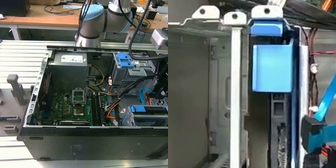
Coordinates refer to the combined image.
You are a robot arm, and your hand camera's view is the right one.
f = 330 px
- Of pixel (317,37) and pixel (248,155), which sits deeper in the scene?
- Pixel (317,37)
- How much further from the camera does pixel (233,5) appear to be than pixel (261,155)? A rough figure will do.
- Approximately 3 in
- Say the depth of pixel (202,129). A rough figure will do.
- Approximately 13 in
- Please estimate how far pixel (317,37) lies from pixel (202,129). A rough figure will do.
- Approximately 6 in
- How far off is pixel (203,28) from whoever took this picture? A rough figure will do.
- Approximately 9 in
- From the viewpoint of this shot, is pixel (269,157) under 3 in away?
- No
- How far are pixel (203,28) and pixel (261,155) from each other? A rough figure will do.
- Approximately 4 in
